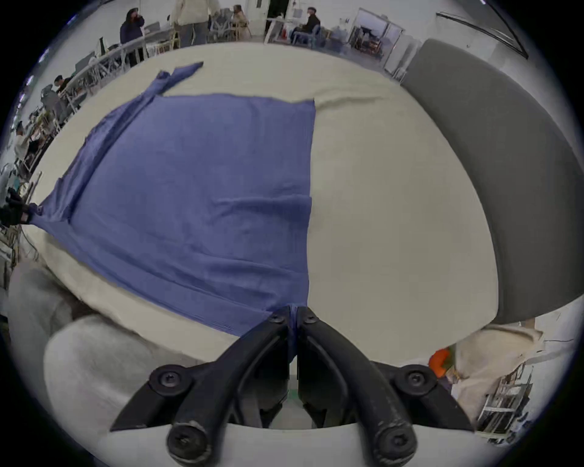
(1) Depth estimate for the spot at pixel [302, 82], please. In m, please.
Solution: The camera is 0.367 m from the spot at pixel [302, 82].
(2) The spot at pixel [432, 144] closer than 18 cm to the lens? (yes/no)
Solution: No.
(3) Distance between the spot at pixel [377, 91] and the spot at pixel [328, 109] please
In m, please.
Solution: Approximately 0.365 m.
